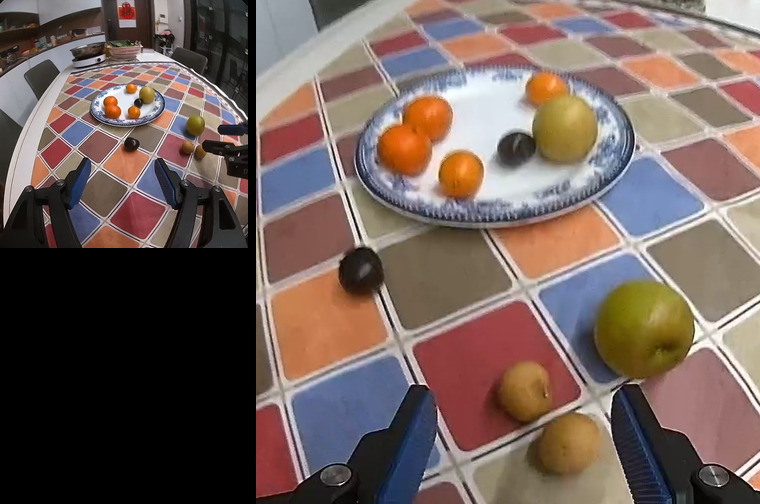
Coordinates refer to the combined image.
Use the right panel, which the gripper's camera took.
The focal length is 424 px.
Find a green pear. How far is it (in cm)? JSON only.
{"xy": [645, 328], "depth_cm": 17.9}
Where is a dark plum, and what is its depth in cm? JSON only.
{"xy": [361, 271], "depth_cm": 22.3}
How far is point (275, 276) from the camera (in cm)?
25.0
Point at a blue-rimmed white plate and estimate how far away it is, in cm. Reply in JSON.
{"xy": [614, 153], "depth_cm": 29.3}
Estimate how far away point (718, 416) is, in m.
0.194
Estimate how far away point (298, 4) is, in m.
0.896
